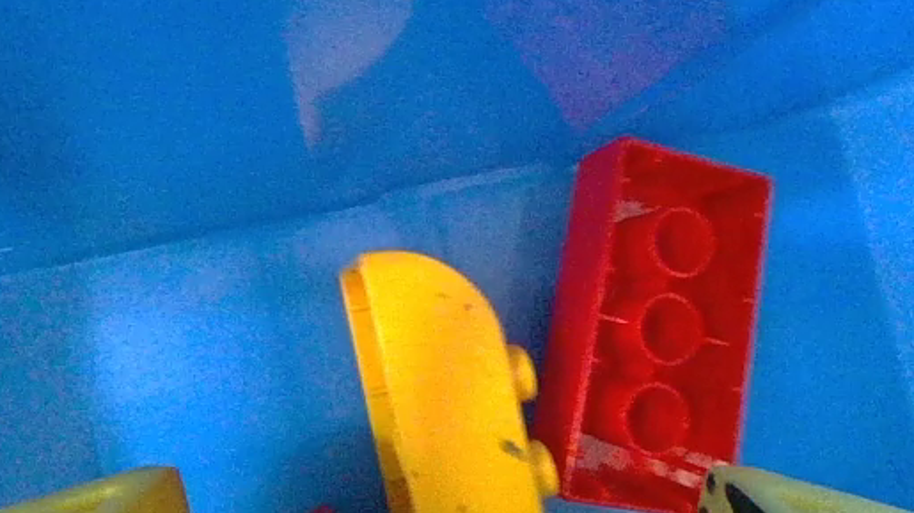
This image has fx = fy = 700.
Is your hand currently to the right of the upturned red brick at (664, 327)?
no

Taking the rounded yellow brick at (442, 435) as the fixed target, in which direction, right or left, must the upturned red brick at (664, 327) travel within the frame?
left

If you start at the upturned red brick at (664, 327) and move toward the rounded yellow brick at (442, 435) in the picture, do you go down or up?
down

